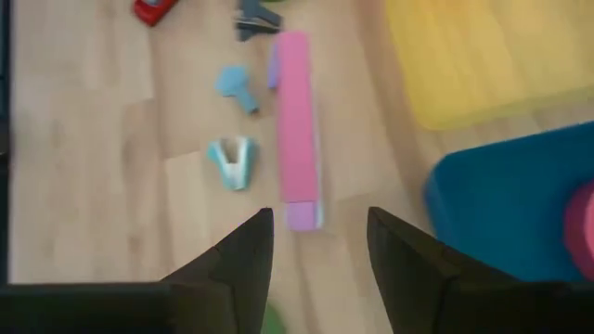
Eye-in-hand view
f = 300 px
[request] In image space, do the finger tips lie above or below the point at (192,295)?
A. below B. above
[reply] B.
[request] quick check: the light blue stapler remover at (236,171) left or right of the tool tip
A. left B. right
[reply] A.
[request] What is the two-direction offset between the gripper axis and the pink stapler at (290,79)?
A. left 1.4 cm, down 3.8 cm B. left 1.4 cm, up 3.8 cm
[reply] B.
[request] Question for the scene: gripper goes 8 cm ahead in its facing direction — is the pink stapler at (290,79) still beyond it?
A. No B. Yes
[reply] B.
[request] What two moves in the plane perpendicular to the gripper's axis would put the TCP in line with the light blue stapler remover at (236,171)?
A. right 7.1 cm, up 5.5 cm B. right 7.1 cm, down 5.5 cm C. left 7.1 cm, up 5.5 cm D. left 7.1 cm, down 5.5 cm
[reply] D.
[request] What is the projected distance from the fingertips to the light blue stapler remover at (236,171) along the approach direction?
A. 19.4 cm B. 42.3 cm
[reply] A.
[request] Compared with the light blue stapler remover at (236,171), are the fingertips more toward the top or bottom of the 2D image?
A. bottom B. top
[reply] A.
